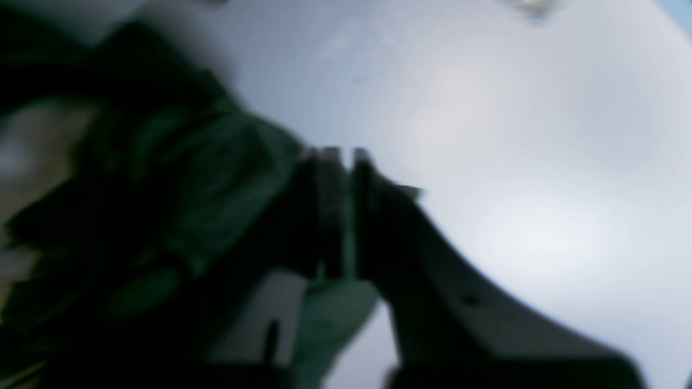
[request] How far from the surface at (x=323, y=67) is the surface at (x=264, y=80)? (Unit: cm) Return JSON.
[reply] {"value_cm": 4.9}
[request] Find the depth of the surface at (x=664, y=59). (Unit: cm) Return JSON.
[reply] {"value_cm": 31.4}
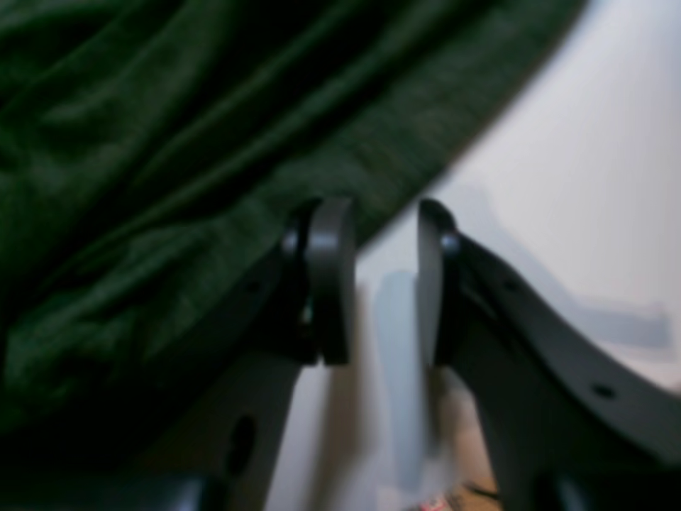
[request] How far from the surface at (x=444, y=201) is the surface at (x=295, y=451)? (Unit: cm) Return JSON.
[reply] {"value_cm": 10.7}
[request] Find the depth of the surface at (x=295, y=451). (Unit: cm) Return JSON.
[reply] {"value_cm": 14.7}
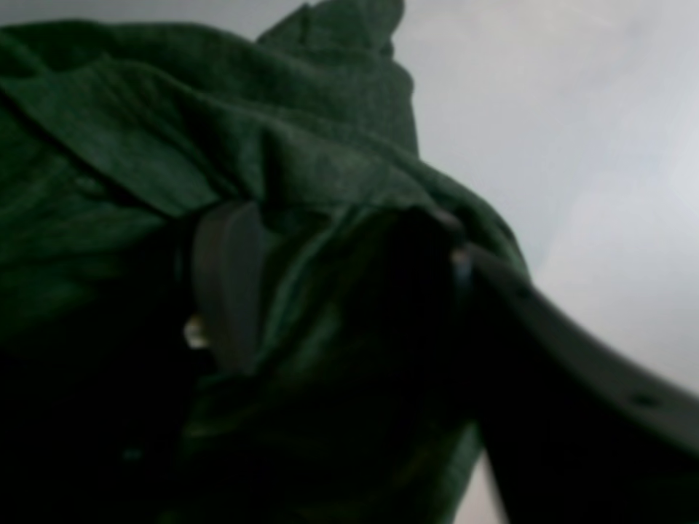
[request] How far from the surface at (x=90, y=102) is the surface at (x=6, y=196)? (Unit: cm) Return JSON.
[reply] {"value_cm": 4.0}
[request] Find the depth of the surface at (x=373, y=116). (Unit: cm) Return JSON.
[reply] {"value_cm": 12.4}
